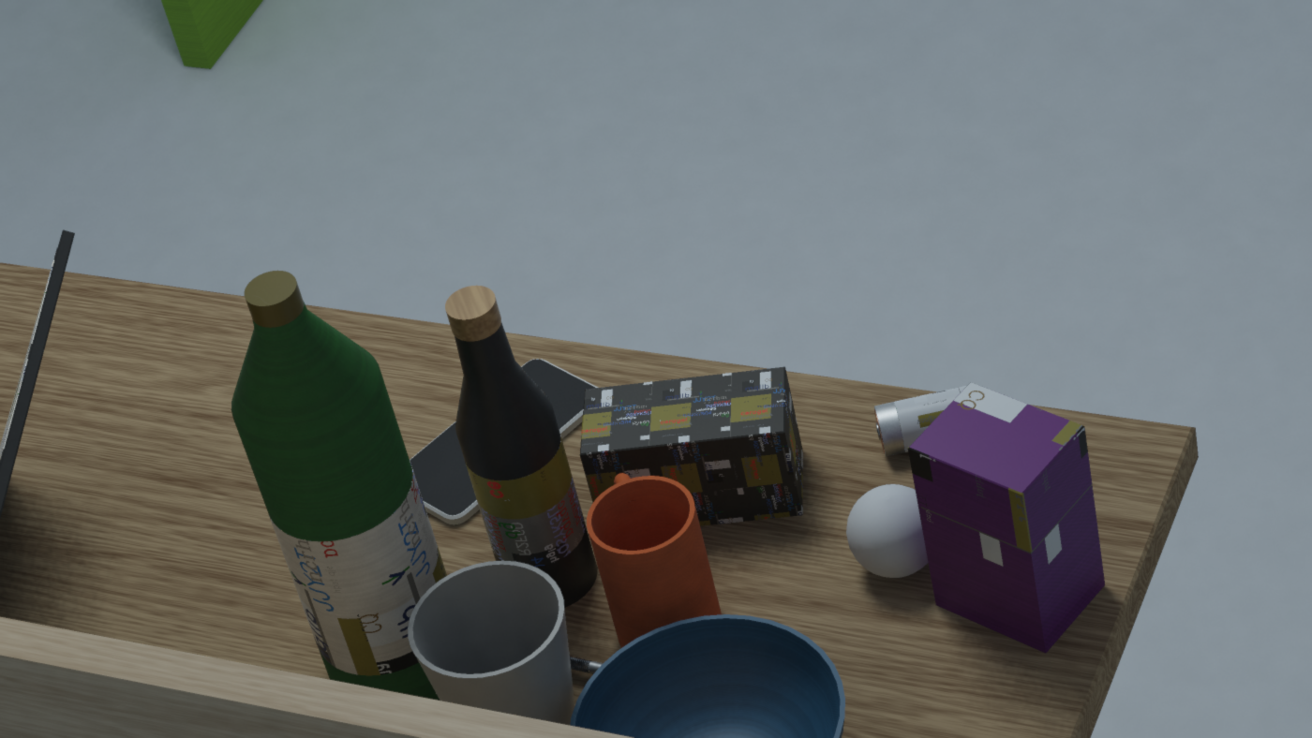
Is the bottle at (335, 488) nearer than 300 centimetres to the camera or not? Yes.
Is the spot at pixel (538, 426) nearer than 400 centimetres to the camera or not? Yes.
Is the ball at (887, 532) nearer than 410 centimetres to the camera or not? Yes.
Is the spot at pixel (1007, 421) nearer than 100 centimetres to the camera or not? No.
